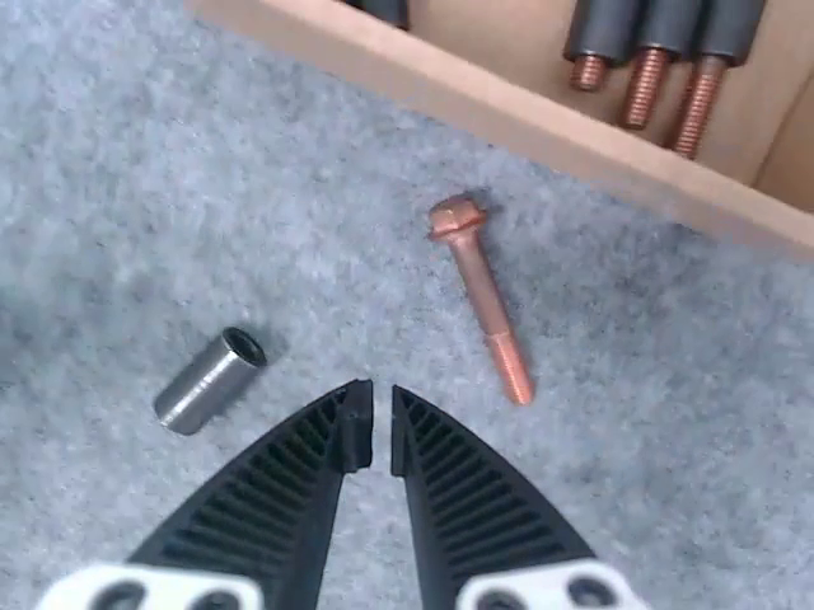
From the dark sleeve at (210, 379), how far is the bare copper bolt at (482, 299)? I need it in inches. The bare copper bolt at (482, 299) lies at a distance from the dark sleeve at (210, 379) of about 3.5 inches.
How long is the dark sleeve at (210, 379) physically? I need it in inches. The estimated length of the dark sleeve at (210, 379) is 1.5 inches.
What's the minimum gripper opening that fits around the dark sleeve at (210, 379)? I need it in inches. From the image, the width of the dark sleeve at (210, 379) is estimated at 0.7 inches.
